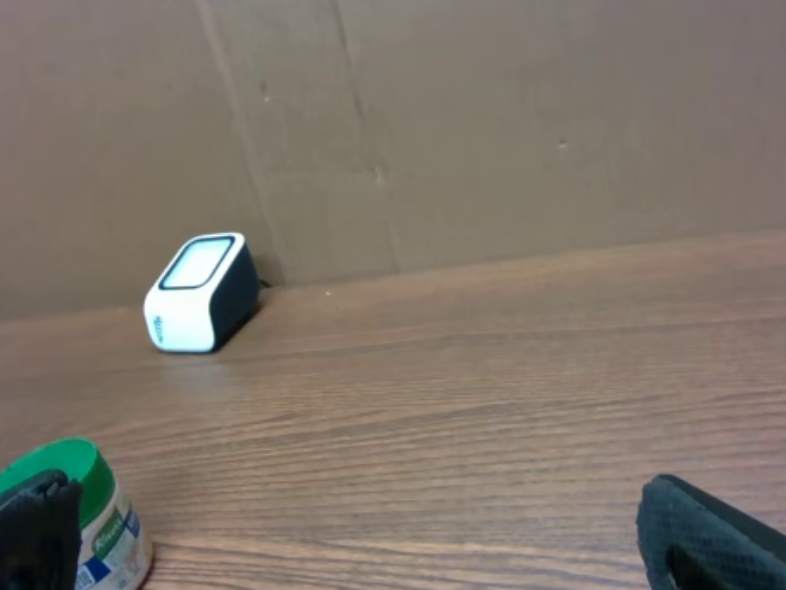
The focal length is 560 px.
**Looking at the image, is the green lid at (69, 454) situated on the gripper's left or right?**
left

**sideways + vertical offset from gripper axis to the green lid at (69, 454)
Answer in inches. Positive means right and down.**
-6.8, 5.6

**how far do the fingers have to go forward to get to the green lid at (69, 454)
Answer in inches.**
6.9

